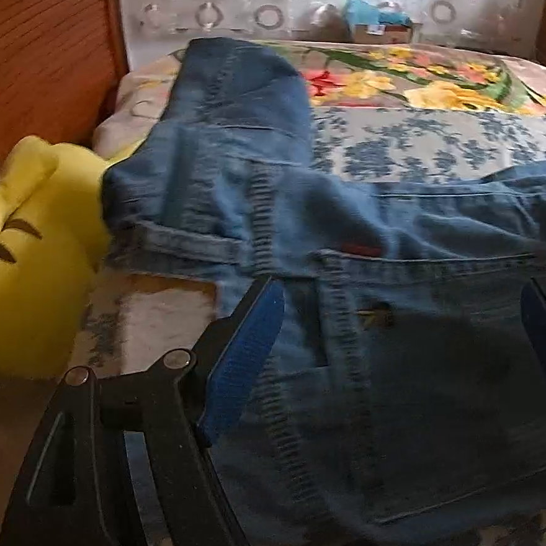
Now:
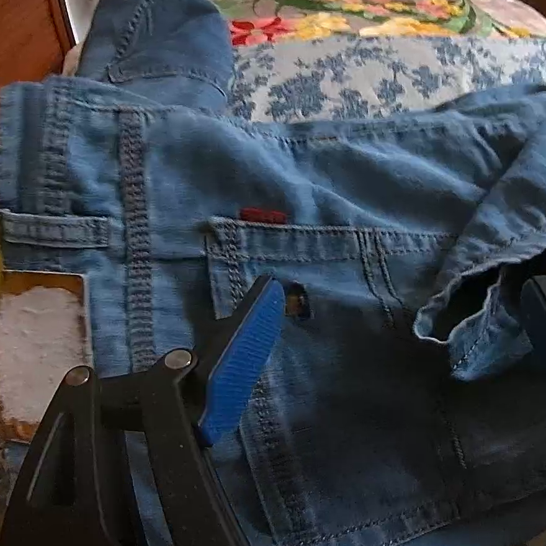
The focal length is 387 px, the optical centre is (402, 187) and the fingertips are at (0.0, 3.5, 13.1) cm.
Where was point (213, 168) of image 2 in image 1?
[322, 212]
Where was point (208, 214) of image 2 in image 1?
[318, 246]
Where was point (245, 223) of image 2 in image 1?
[346, 255]
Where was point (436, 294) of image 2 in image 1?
[488, 310]
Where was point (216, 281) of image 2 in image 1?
[323, 297]
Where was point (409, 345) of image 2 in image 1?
[468, 348]
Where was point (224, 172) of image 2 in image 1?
[330, 216]
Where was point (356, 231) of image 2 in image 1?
[429, 262]
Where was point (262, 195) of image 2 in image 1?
[359, 235]
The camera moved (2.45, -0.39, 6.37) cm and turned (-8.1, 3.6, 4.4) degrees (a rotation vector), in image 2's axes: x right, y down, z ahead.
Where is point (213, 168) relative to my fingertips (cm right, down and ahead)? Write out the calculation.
In image 1: (322, 212)
Lens distortion: too large to triangulate
Estimated depth ≈ 15.4 cm
Right of the camera ≈ -8.2 cm
Down from the camera ≈ -0.8 cm
From the fingertips = (right, down, depth) - fingertips = (-8.2, -0.8, 15.4) - (0.0, 3.5, 13.1) = (-8.2, -4.3, 2.3) cm
Would the fingertips close on that exact spot? no
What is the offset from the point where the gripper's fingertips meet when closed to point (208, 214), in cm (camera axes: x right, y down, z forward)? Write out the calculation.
In image 1: (318, 246)
Lens distortion: too large to triangulate
Estimated depth ≈ 15.0 cm
Right of the camera ≈ -8.3 cm
Down from the camera ≈ 1.2 cm
From the fingertips = (right, down, depth) - fingertips = (-8.3, 1.2, 15.0) - (0.0, 3.5, 13.1) = (-8.3, -2.3, 1.9) cm
Would the fingertips close on that exact spot? no
